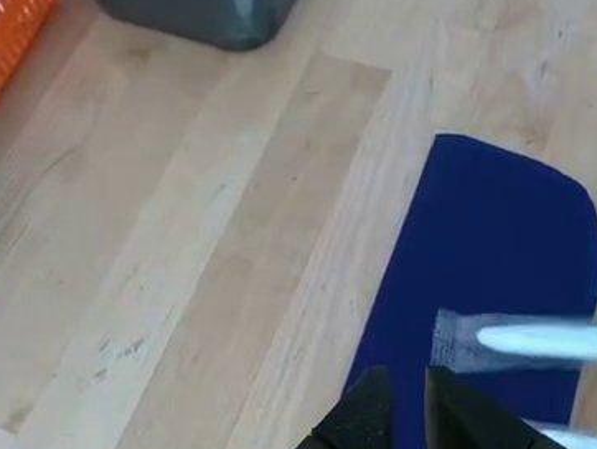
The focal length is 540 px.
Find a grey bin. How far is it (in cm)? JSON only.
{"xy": [230, 18], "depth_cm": 29.0}
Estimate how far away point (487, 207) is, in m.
0.266
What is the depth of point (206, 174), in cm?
28.4
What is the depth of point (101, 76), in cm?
31.0
